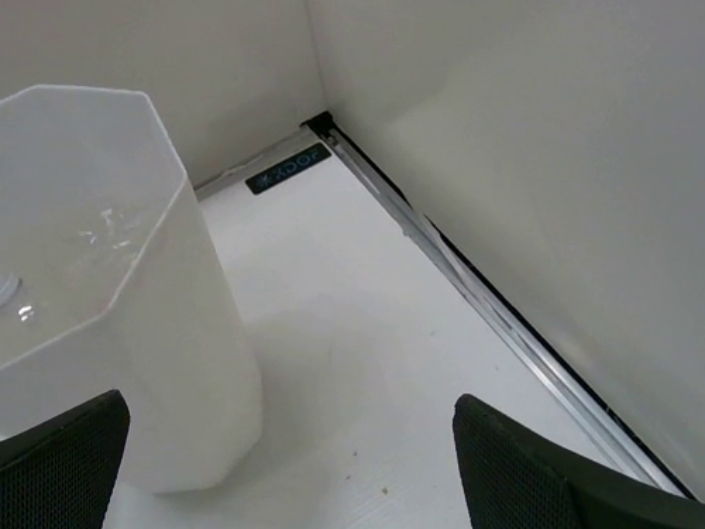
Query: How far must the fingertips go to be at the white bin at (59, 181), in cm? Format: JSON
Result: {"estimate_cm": 32.7}
